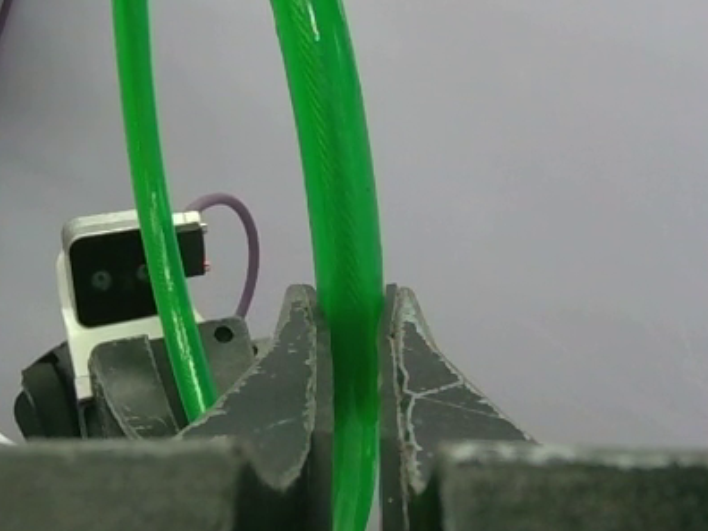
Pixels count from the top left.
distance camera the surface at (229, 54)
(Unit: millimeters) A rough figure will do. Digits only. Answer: 651
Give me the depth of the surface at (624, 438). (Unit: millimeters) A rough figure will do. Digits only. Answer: 739
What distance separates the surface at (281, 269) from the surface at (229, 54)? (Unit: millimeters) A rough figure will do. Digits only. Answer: 194
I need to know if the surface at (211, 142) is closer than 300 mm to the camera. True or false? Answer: false
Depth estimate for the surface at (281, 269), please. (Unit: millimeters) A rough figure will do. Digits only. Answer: 702
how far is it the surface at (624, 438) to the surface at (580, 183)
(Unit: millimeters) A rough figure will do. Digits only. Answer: 252
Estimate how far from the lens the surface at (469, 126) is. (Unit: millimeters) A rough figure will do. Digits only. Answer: 663
